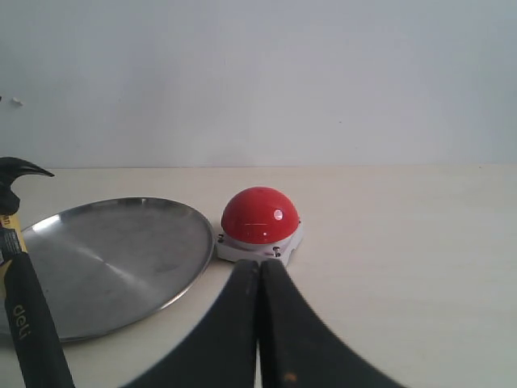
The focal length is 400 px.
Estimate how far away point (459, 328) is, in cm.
37.2
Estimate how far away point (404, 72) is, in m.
0.631
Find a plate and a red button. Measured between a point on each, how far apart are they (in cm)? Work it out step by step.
Plate: at (114, 260), depth ≈ 48.7 cm
Red button: at (259, 216), depth ≈ 45.1 cm
Difference in the image plane ≈ 18.5 cm
Depth difference = 48.7 - 45.1 = 3.6 cm
Distance = √(difference in the image plane² + depth difference²) = √(18.5² + 3.6²) = 18.8 cm
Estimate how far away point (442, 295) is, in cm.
41.2
